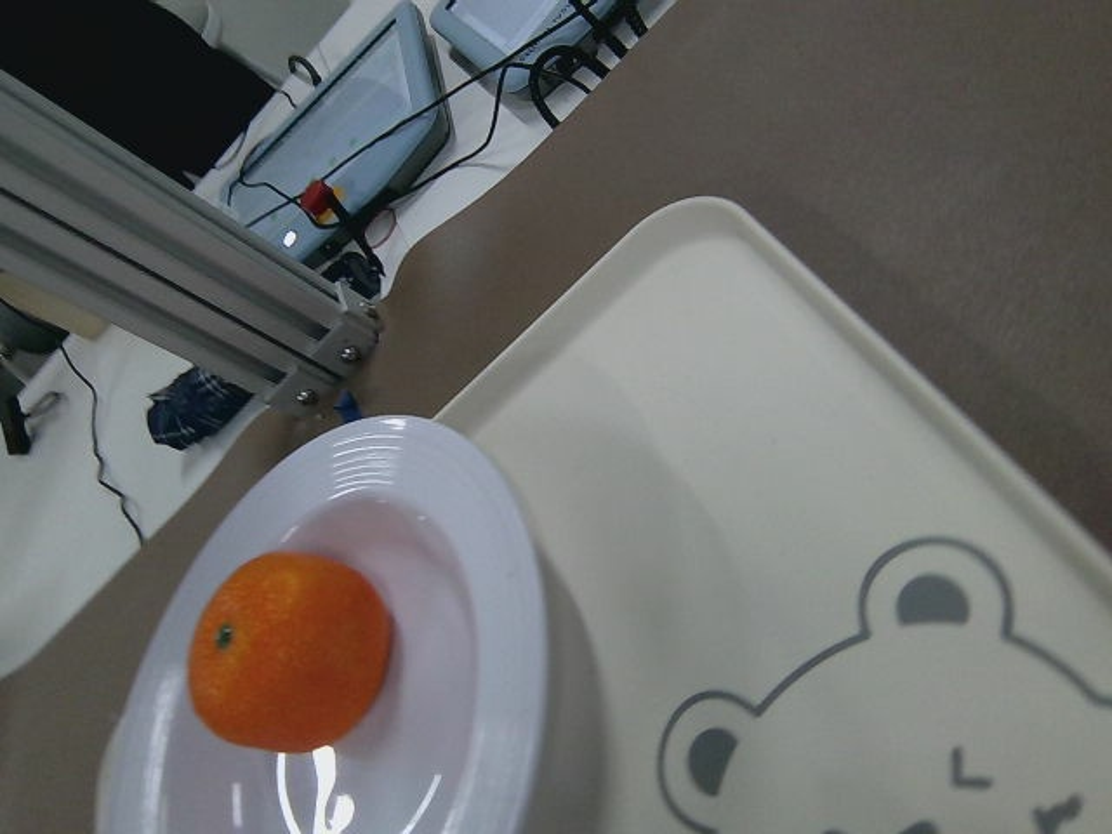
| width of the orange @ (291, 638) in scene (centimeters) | 6.7 |
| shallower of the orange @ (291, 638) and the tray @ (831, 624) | tray |
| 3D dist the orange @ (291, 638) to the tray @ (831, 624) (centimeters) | 17.6 |
